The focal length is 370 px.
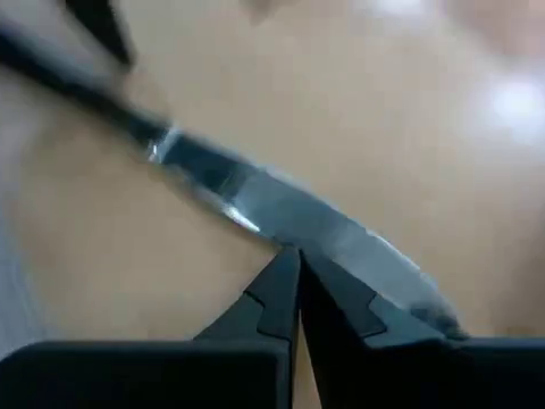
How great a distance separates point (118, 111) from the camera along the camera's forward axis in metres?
0.144

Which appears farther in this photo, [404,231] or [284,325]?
[404,231]

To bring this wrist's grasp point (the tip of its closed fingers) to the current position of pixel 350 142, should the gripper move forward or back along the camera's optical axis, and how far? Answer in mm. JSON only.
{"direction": "forward", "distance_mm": 31}

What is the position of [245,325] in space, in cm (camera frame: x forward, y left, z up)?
(6.2, 0.4, -2.0)

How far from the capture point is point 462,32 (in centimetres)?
15.6

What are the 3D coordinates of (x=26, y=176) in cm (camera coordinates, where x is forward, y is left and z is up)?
(13.6, 9.1, 1.0)

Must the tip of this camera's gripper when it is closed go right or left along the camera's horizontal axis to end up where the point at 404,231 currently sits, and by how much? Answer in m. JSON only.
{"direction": "right", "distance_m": 0.034}

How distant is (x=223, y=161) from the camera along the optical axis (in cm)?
13.5

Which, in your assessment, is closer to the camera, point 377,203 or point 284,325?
point 284,325

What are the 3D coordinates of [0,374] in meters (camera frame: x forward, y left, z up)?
(0.033, 0.025, -0.016)

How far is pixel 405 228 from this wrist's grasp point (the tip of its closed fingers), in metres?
0.039

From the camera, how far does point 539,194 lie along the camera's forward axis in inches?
5.05

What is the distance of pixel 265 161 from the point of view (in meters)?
0.135

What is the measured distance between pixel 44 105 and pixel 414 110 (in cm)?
14.6

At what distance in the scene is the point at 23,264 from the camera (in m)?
0.124

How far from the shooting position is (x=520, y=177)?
0.130m

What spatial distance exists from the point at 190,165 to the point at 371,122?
0.234 feet

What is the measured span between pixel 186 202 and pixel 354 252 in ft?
0.199

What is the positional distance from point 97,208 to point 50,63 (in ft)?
0.216

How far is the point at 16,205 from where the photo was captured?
0.131m

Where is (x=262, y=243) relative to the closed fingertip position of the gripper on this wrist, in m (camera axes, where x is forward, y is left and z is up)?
(0.016, 0.014, 0.006)

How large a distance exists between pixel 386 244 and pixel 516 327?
47 millimetres

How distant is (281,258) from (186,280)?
42 mm

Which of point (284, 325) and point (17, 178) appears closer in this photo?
point (284, 325)

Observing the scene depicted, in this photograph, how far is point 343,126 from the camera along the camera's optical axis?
142mm
